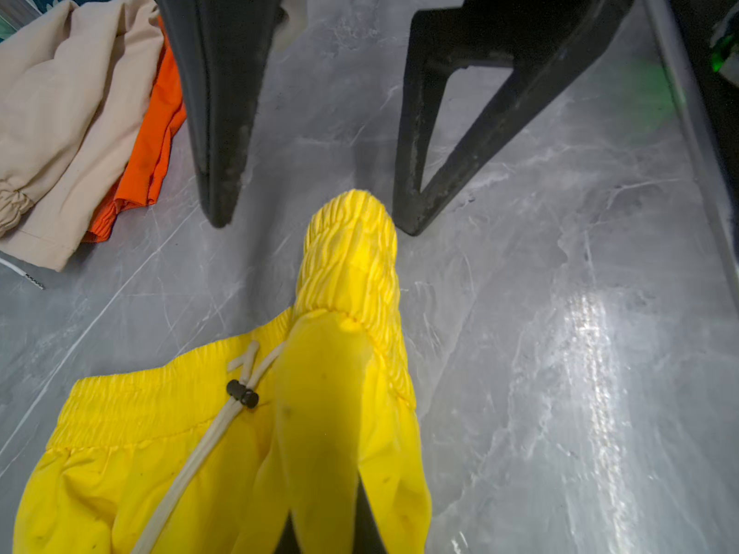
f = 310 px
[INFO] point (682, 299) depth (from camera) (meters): 0.17
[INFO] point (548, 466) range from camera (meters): 0.16
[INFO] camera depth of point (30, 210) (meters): 0.24
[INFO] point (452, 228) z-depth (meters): 0.21
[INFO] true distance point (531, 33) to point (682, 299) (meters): 0.15
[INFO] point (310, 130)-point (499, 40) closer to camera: point (499, 40)
